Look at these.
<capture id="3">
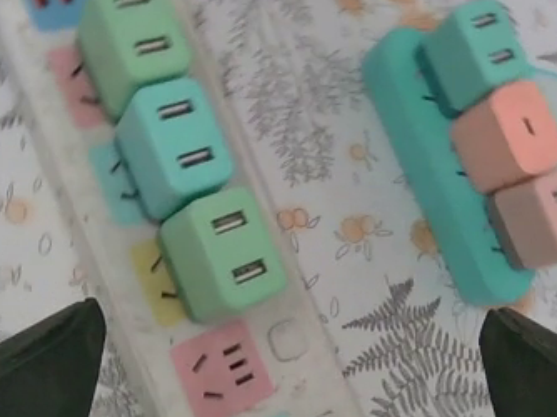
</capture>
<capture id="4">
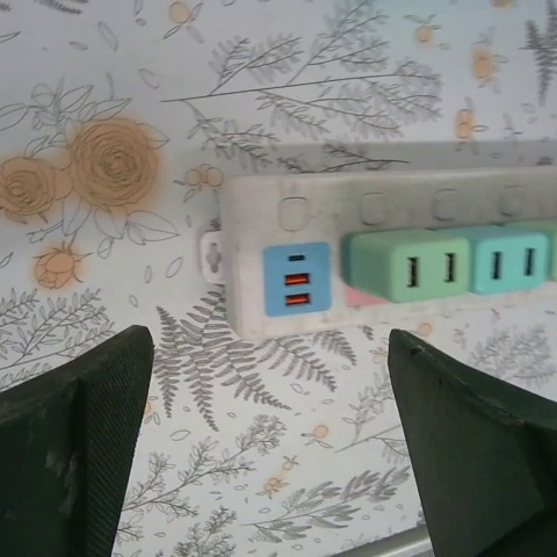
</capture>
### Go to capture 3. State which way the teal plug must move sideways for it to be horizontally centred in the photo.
right

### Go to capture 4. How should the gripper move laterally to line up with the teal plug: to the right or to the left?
right

